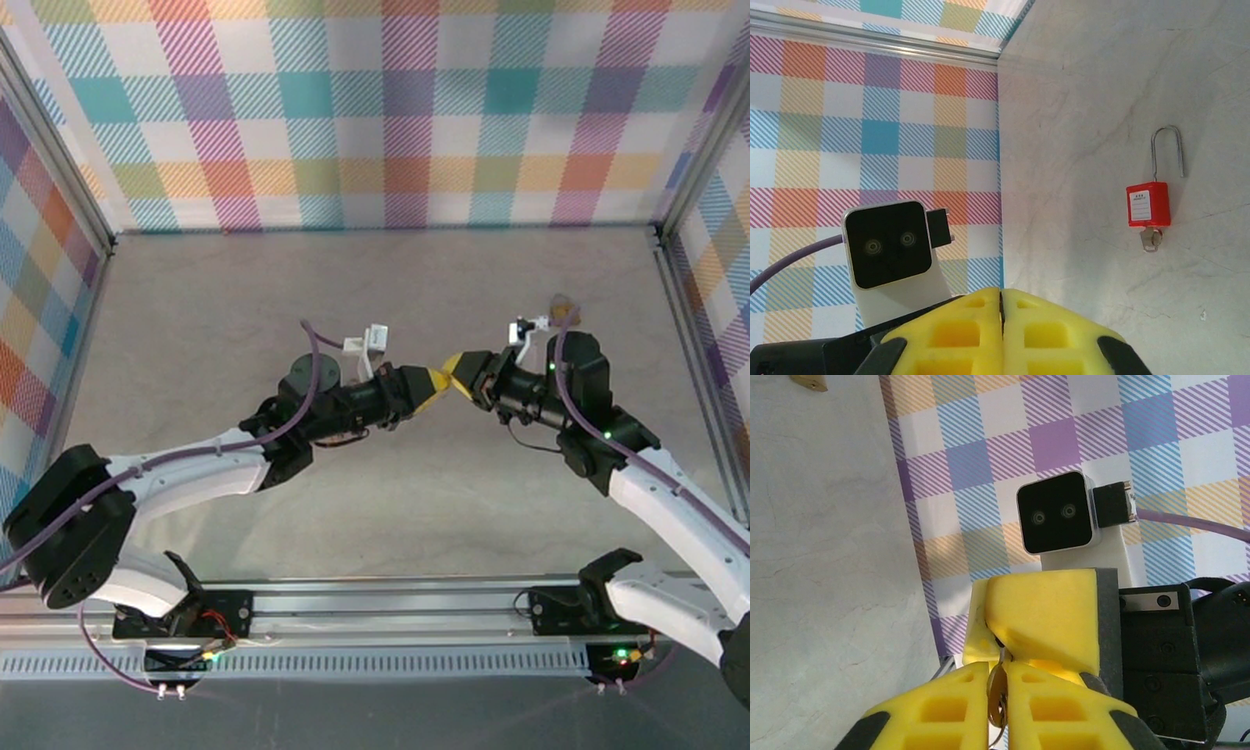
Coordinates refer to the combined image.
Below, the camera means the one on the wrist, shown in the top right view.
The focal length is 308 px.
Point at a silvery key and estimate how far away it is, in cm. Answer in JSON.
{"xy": [1150, 239], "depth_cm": 32.3}
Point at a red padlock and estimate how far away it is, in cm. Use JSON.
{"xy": [1150, 205], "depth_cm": 31.0}
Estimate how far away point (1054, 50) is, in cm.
54.1
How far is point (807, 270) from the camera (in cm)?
67.0
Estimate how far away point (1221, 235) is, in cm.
26.3
